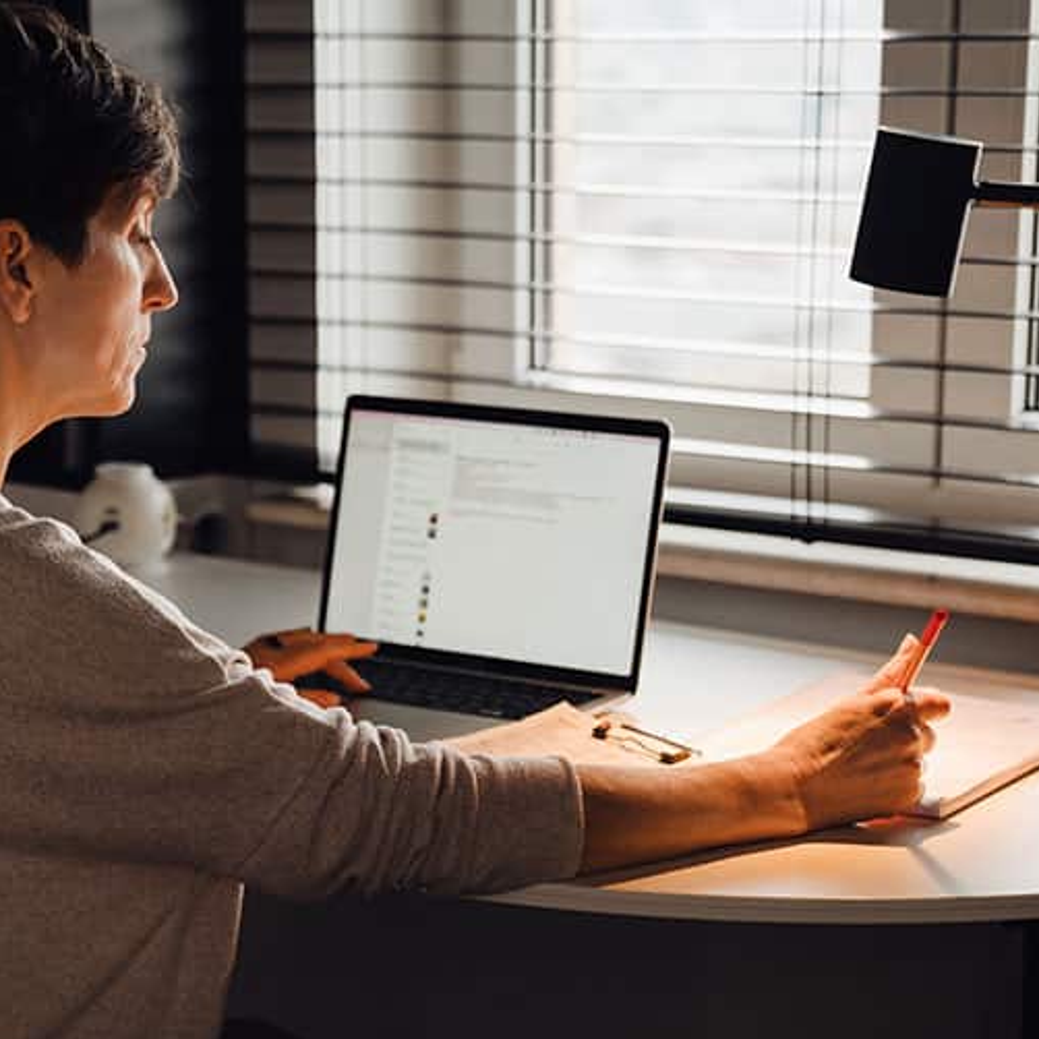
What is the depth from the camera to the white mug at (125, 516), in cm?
247.1
